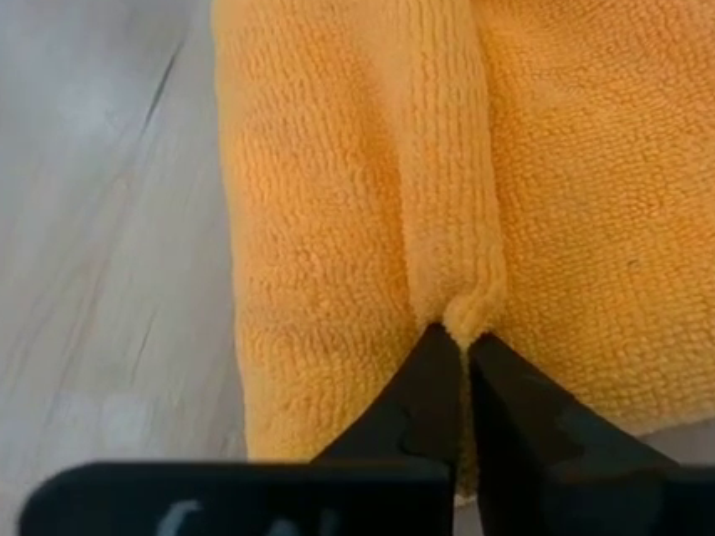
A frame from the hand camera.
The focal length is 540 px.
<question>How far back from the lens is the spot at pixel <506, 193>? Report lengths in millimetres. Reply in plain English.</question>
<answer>Close to 117 mm.</answer>
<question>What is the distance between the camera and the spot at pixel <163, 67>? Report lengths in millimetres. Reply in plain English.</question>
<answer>That's 162 mm.</answer>
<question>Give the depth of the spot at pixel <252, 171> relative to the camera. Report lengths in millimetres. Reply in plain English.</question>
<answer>Its depth is about 128 mm.</answer>
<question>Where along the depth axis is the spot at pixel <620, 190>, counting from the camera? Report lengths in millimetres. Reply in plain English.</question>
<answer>Maybe 110 mm.</answer>
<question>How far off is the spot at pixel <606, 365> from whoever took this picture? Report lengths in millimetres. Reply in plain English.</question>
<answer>It's roughly 100 mm from the lens.</answer>
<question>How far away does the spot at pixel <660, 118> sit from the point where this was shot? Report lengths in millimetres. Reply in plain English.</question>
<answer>Close to 111 mm.</answer>
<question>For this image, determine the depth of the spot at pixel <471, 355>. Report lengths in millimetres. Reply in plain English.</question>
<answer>92 mm, roughly.</answer>
